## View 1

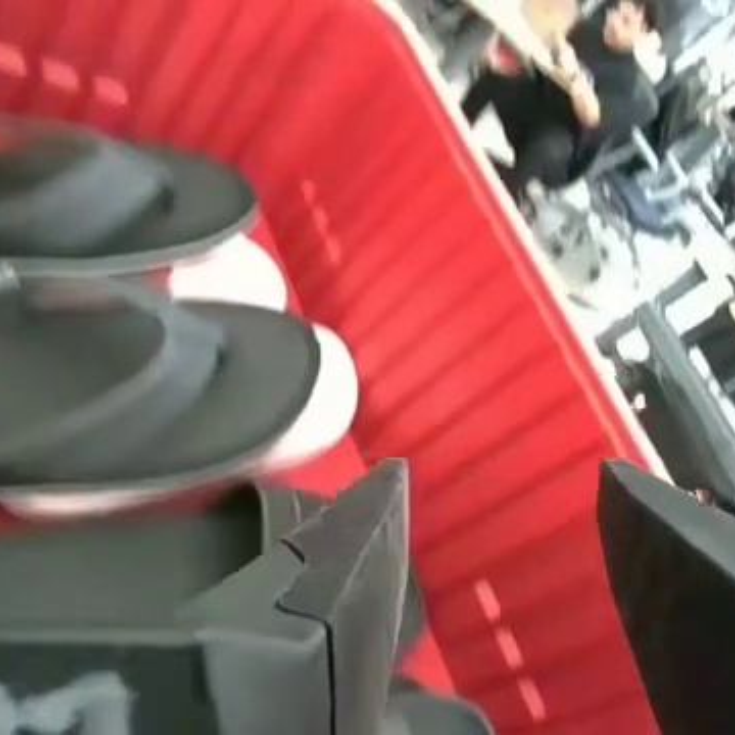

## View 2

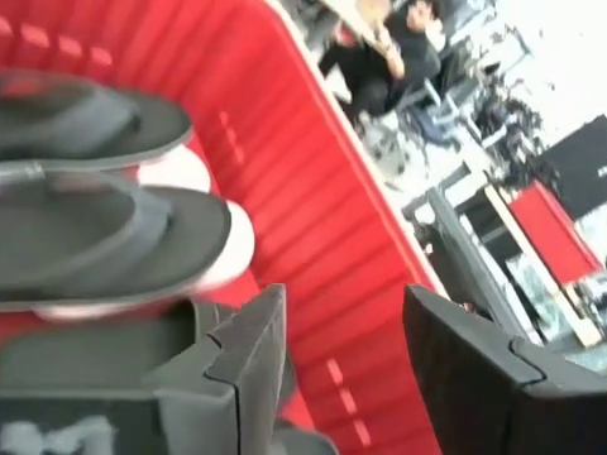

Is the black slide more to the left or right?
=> Left
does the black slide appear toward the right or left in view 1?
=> Left
